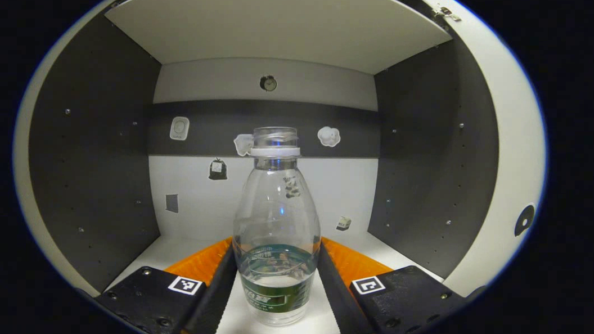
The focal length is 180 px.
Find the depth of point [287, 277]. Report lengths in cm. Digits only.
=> 10.0
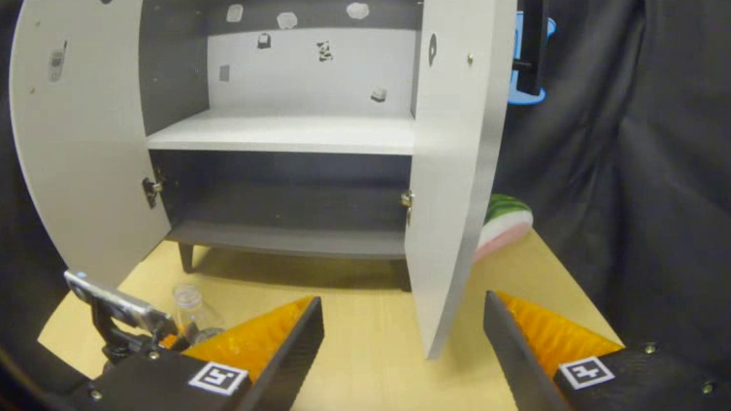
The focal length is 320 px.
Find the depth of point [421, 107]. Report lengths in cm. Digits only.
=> 38.2
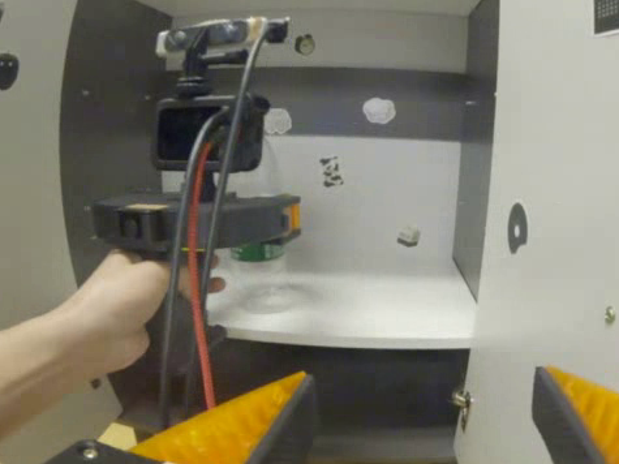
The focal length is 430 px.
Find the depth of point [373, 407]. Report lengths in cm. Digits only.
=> 59.4
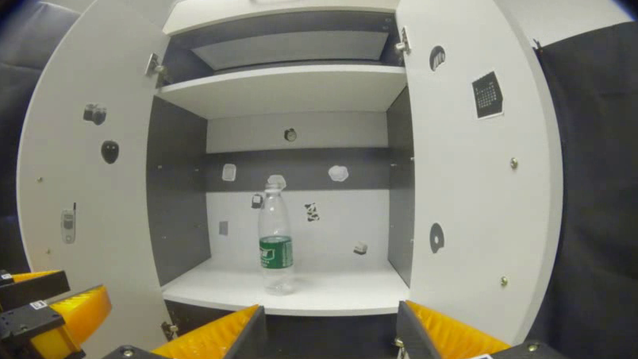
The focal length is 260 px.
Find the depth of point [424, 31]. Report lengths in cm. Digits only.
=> 28.6
